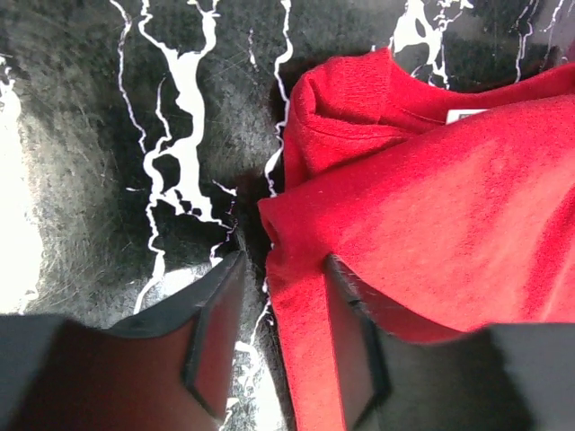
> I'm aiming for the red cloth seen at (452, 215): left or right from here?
Right.
